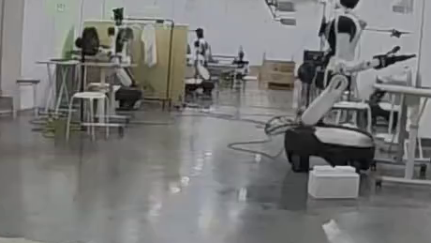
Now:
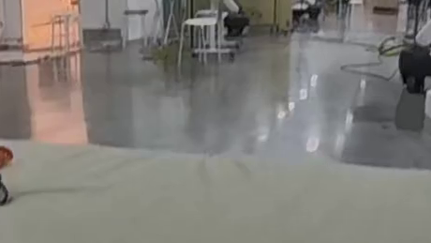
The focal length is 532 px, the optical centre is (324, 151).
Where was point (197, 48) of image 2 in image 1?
[85, 121]
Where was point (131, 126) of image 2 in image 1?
[20, 197]
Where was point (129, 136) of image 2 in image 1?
[17, 208]
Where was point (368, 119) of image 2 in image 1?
[252, 199]
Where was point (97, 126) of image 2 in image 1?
out of view
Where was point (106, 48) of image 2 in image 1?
out of view
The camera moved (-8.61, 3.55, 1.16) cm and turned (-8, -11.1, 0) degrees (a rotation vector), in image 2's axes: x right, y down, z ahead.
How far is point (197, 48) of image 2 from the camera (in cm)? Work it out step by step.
Match in image 1: (85, 121)
Lens distortion: too large to triangulate
Estimated depth ≈ 555.0 cm
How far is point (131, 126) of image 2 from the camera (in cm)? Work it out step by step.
Match in image 1: (20, 197)
Lens distortion: too large to triangulate
Estimated depth ≈ 320.8 cm
